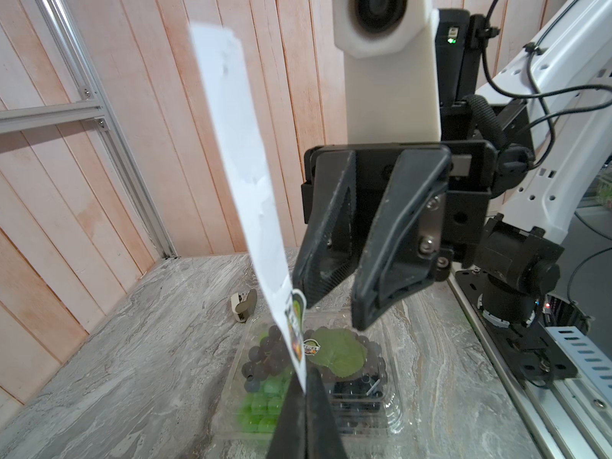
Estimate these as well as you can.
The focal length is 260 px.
* **the point at (410, 402) distance to camera:** 31.6 cm
* **measured depth of the point at (568, 296):** 39.5 cm
* **point-to-point distance the point at (399, 81)–the point at (363, 147):** 3.2 cm
* **depth to the point at (221, 320):** 48.5 cm
* **farther target (the point at (36, 108), the point at (484, 37)):** the point at (36, 108)
